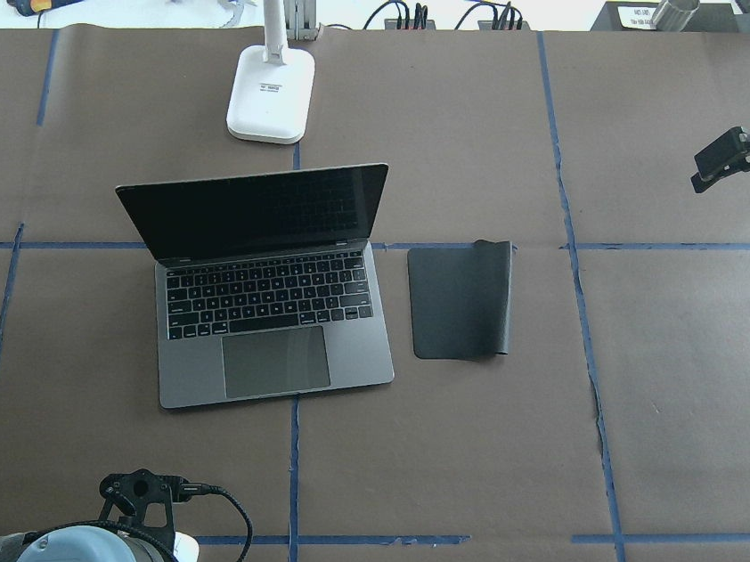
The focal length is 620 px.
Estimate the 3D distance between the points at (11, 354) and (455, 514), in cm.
61.3
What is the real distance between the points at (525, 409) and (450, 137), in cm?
43.5
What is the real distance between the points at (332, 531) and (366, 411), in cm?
15.6
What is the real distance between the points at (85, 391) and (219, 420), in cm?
18.2
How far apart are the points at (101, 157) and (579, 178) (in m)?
0.723
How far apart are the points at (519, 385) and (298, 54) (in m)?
0.608
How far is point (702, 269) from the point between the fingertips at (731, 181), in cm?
19.7
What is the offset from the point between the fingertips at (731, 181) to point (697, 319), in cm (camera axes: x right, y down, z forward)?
4.0, 16.2, 13.1
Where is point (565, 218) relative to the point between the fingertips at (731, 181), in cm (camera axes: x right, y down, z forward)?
-11.7, 1.3, 19.1
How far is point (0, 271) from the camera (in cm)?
88.0
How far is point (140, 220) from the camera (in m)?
0.901
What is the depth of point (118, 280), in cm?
88.0
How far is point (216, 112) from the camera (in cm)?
97.8
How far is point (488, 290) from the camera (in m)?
0.861
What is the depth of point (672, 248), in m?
0.899
